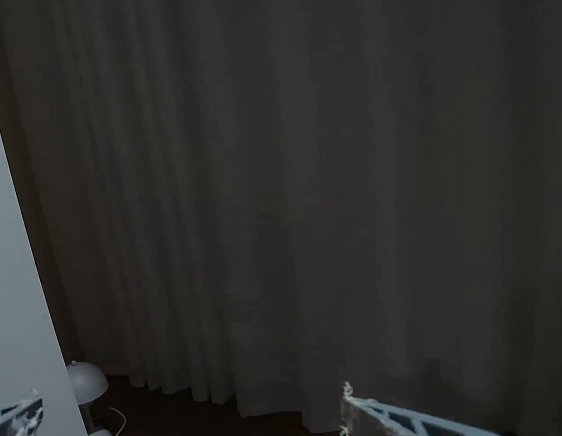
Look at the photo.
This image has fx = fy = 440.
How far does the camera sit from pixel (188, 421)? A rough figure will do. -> About 56 inches
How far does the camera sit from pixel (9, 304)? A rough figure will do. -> About 26 inches
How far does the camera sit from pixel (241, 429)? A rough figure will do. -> About 53 inches
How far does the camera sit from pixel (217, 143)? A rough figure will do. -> About 50 inches
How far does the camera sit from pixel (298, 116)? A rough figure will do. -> About 45 inches
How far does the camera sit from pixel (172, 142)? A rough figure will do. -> About 52 inches
